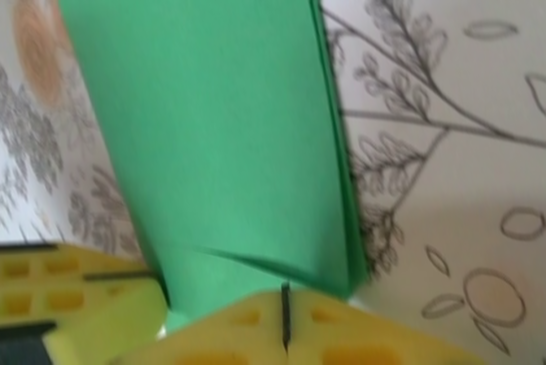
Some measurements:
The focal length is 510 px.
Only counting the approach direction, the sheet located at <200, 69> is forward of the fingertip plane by 3 centimetres.
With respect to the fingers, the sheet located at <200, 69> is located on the left.
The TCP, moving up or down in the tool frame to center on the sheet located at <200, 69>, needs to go 4 centimetres up.
